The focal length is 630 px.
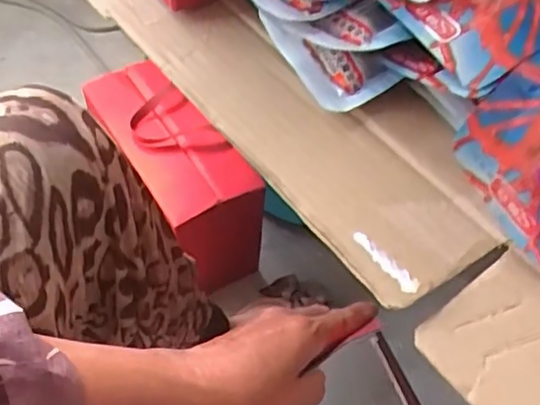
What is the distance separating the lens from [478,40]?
38.0 cm

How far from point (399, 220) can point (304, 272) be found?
1.679 feet

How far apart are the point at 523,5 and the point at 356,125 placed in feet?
0.385

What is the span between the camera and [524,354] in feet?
1.067

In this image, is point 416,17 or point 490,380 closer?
point 490,380

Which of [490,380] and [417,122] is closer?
[490,380]

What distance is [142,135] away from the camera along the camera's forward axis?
0.757 metres

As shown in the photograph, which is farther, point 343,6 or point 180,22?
point 180,22

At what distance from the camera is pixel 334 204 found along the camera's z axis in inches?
14.35

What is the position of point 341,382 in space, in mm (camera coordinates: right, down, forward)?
(76, 195, 677)

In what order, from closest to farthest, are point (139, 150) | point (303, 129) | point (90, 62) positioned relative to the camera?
point (303, 129) < point (139, 150) < point (90, 62)

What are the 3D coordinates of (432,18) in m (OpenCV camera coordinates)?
(0.092, -0.104, 0.381)

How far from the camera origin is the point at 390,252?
0.352 m

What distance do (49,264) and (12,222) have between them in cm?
3.3

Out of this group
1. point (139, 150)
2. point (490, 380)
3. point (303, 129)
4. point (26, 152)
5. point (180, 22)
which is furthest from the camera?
point (139, 150)

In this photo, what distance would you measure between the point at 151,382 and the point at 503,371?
188 mm

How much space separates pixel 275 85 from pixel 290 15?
1.69 inches

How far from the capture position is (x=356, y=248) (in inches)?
13.87

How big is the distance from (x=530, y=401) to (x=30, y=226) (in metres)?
0.281

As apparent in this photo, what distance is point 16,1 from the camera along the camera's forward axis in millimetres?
1258

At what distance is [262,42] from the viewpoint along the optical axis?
1.450 feet

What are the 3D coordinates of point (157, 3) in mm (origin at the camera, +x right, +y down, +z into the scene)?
(-87, -150, 486)

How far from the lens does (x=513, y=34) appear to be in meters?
0.385
